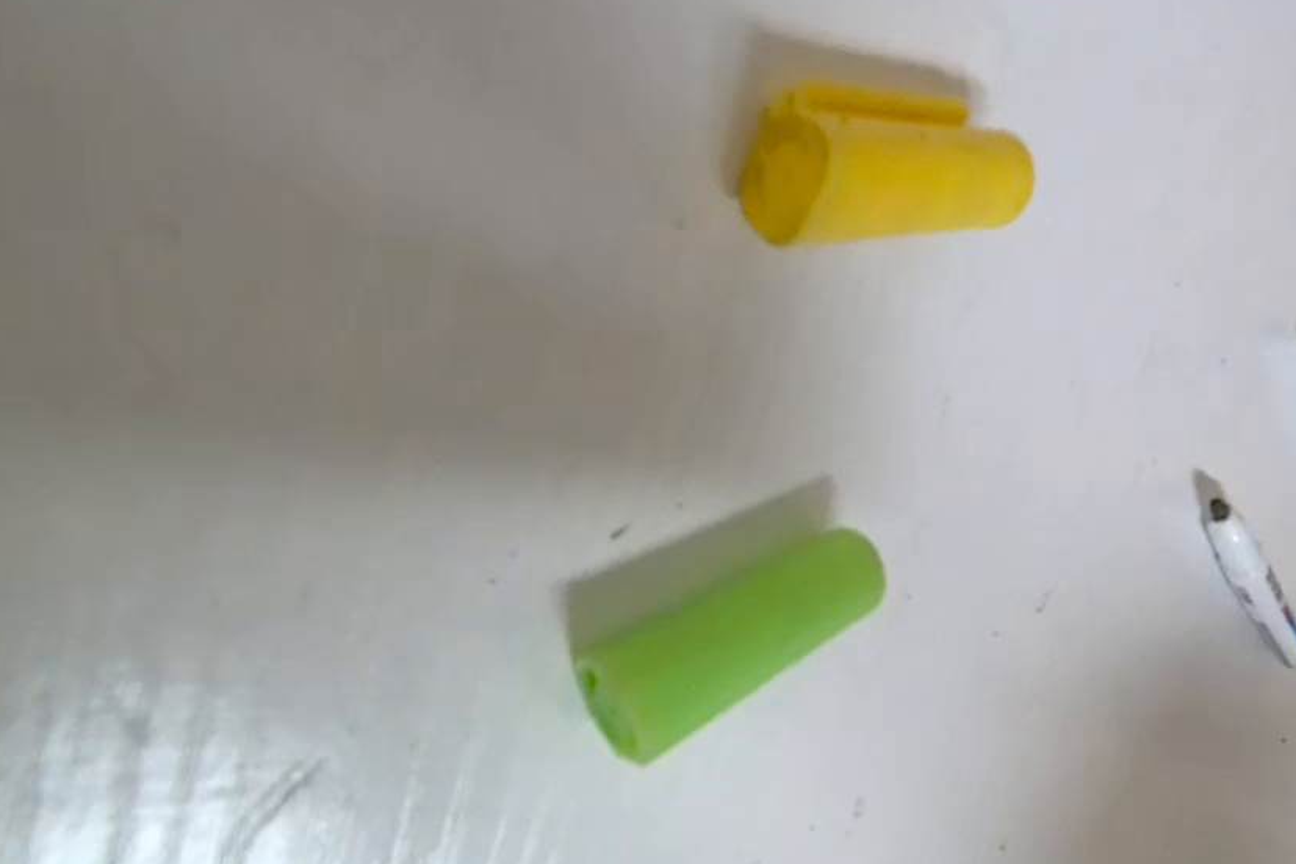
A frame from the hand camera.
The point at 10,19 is 0.000 meters above the tabletop.
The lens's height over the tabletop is 0.077 meters.
